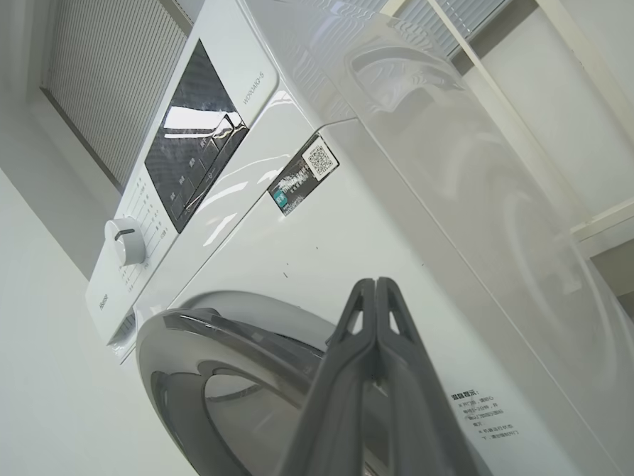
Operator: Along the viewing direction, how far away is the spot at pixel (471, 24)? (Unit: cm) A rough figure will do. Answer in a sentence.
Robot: The spot at pixel (471, 24) sits 75 cm from the camera.
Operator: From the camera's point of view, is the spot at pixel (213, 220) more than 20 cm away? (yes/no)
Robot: yes
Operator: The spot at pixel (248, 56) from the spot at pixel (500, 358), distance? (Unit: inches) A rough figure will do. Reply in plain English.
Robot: Straight-line distance, the spot at pixel (248, 56) to the spot at pixel (500, 358): 10 in.
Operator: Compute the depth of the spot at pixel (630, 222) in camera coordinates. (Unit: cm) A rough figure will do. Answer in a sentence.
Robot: From where the picture was taken, the spot at pixel (630, 222) is about 78 cm away.
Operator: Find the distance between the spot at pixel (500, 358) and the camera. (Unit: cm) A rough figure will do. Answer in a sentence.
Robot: Measured from the camera, the spot at pixel (500, 358) is 19 cm away.
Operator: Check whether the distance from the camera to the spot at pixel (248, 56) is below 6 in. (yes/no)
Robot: no
